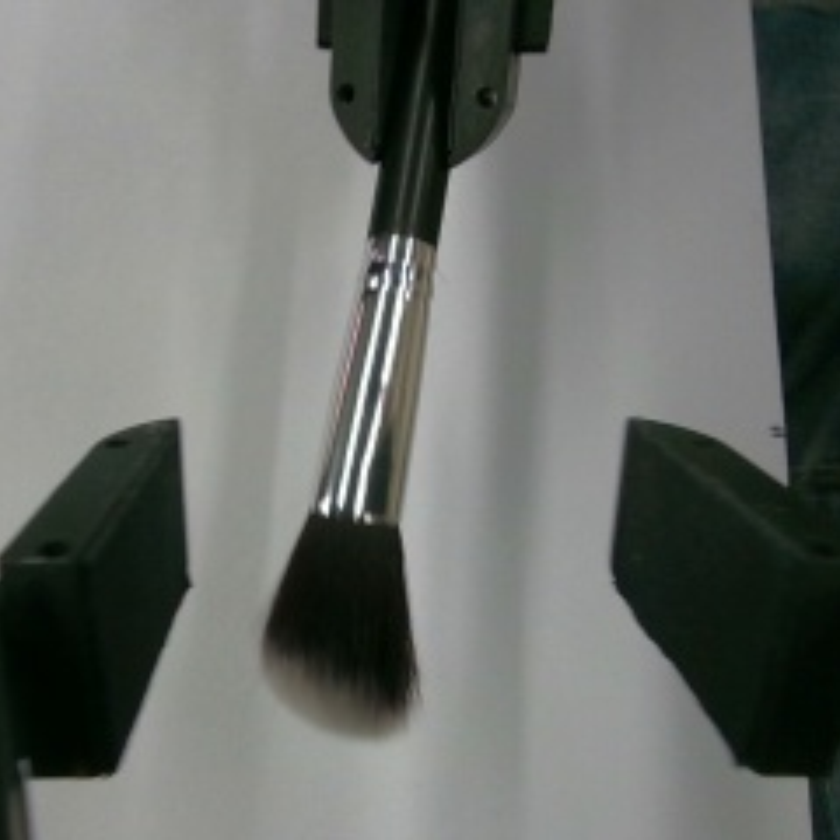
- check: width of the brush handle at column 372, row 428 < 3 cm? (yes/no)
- yes
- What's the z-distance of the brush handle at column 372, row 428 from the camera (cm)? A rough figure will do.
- 13 cm
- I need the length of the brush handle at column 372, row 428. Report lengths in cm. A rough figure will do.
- 5 cm
